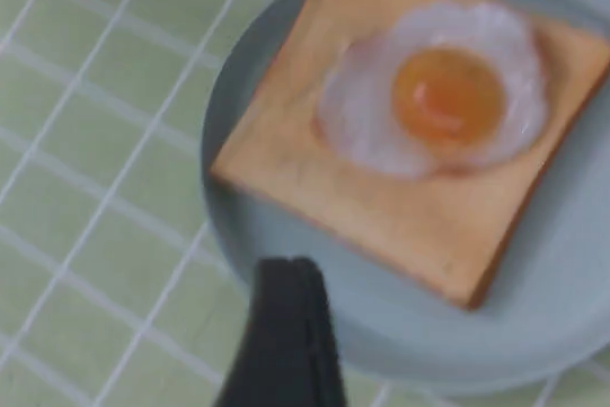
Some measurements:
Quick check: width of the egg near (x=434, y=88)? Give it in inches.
3.3 in.

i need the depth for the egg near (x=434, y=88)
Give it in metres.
0.380 m.

